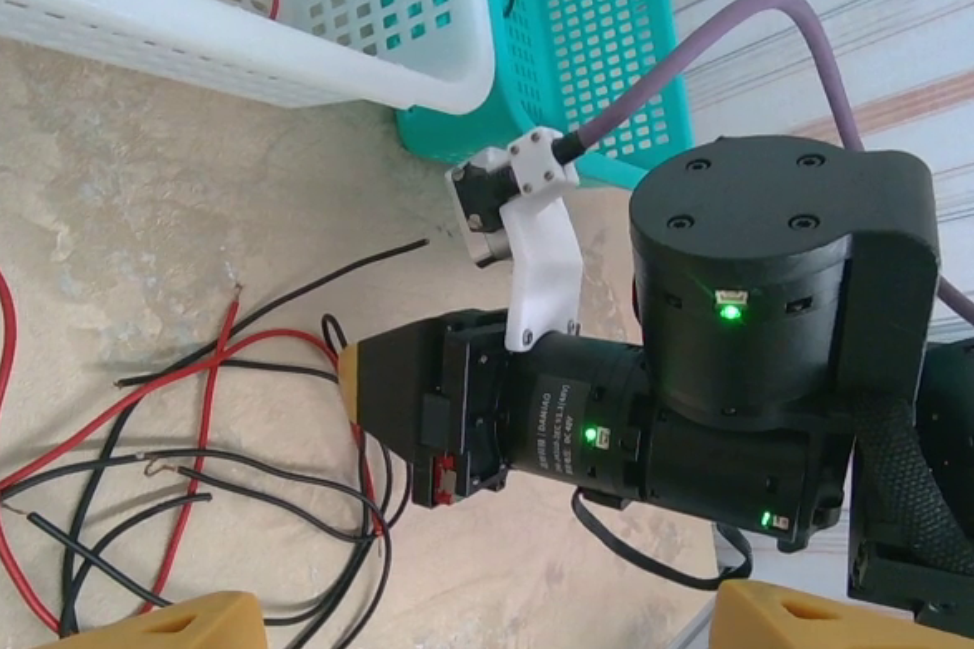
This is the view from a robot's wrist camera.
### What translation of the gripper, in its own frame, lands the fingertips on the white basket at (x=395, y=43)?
The TCP reaches the white basket at (x=395, y=43) after a tool-frame translation of 4.3 centimetres to the left, 8.0 centimetres up and 28.8 centimetres forward.

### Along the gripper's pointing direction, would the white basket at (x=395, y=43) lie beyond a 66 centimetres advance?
no

